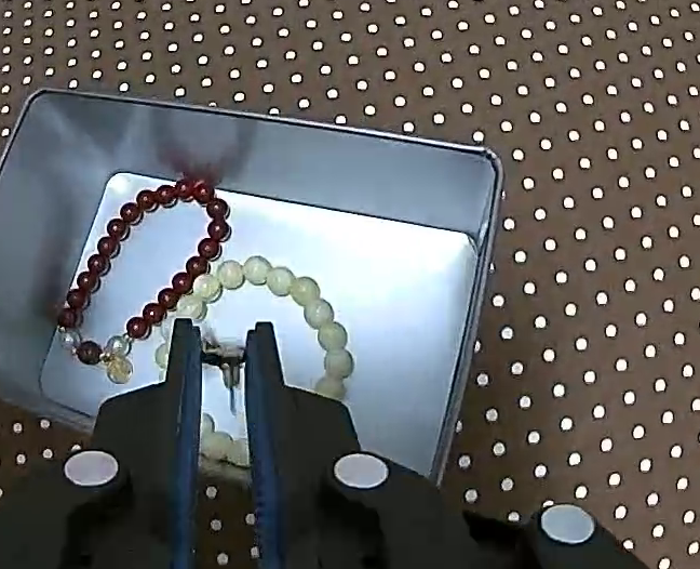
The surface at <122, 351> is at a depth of 21.8 cm.
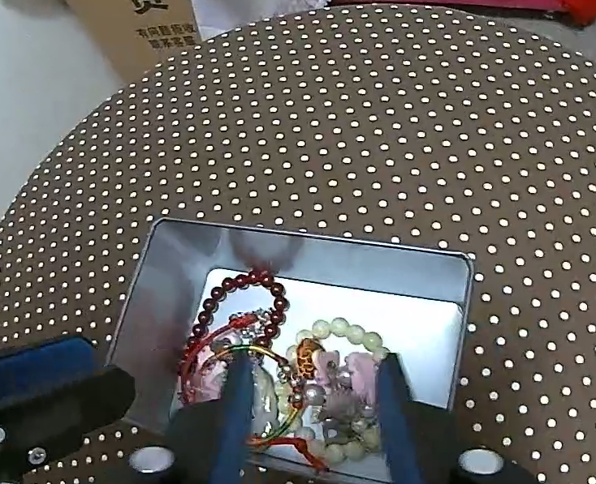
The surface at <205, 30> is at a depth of 87.8 cm.
